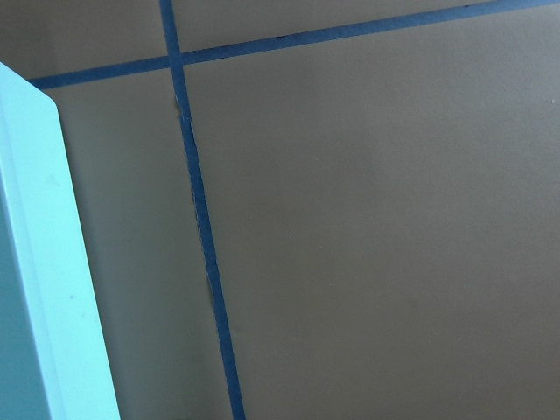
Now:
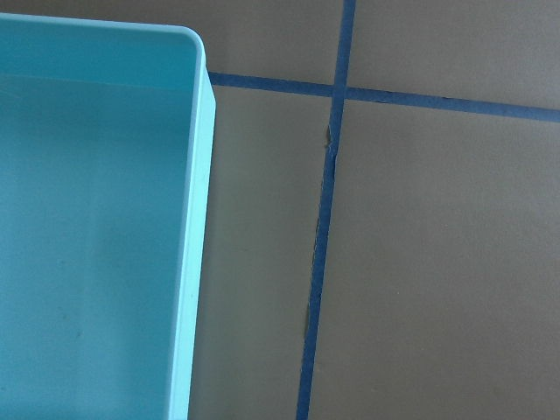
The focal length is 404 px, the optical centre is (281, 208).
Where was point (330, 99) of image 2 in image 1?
[168, 70]
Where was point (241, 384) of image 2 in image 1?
[164, 372]
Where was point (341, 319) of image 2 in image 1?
[243, 279]
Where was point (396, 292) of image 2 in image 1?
[289, 237]
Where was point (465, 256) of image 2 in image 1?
[343, 184]
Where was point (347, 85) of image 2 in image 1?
[181, 51]
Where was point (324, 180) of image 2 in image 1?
[186, 150]
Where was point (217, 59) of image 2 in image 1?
[46, 63]
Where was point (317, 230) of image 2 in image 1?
[194, 200]
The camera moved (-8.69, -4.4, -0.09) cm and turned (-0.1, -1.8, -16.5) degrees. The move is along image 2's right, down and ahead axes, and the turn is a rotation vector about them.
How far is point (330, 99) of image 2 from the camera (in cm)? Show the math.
Match in image 1: (168, 70)
Lens distortion: small
With the camera's turn undone = (168, 70) rotated by (0.1, 1.8, 16.5) degrees = (225, 46)
Disparity in x = 225 - 330 = -105 px
Pixels from centre = 225 - 281 = -56 px
Depth = (focal length * move right - pixels from centre * move ahead) / disparity = (404 * (-8.69) - (-56) * (-0.09)) / (-105) = (-3510.76 - 5.04) / (-105) = -3515.8 / (-105) = 33.5 cm
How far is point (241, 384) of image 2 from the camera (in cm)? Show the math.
Match in image 1: (164, 372)
Lens distortion: small
With the camera's turn undone = (164, 372) rotated by (0.1, 1.8, 16.5) degrees = (137, 332)
Disparity in x = 137 - 241 = -104 px
Pixels from centre = 137 - 281 = -144 px
Depth = (focal length * move right - pixels from centre * move ahead) / disparity = (404 * (-8.69) - (-144) * (-0.09)) / (-104) = (-3510.76 - 12.96) / (-104) = -3523.72 / (-104) = 33.9 cm
